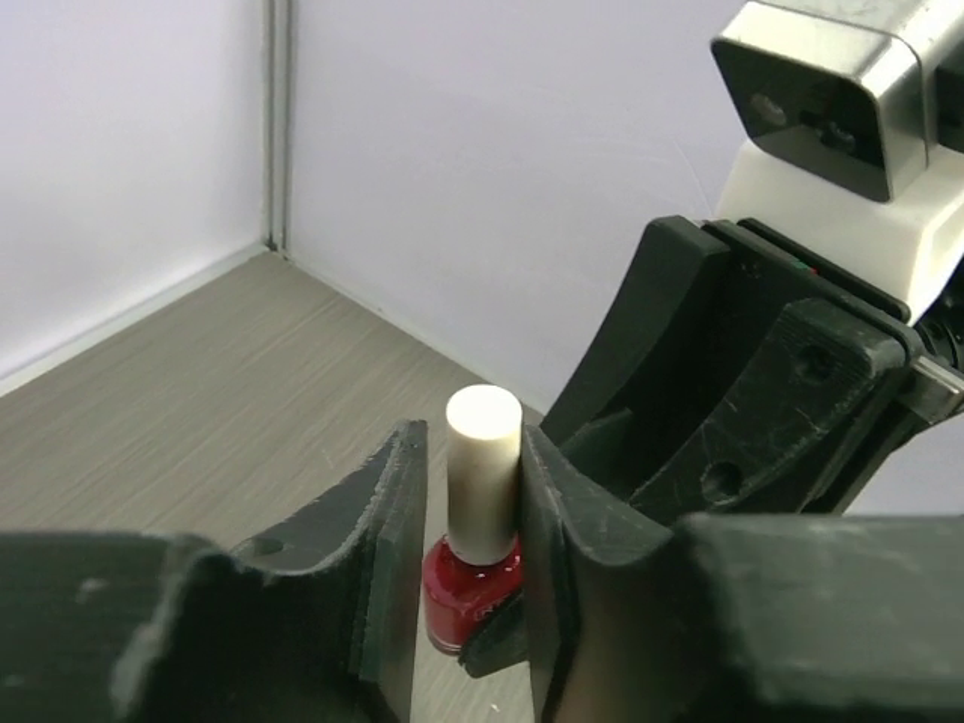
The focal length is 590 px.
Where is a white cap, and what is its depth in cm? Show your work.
Location: (484, 413)
Endpoints: (448, 475), (517, 475)
Apparent size = 517 − 448 = 69 px
Actual size ≈ 1.4 cm
Depth = focal length × actual size ÷ apparent size = 590 × 1.4 ÷ 69 = 12.0 cm
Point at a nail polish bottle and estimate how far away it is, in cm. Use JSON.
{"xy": [473, 565], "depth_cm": 14.0}
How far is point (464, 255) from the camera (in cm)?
78.0
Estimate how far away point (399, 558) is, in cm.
9.2
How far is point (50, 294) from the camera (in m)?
0.660
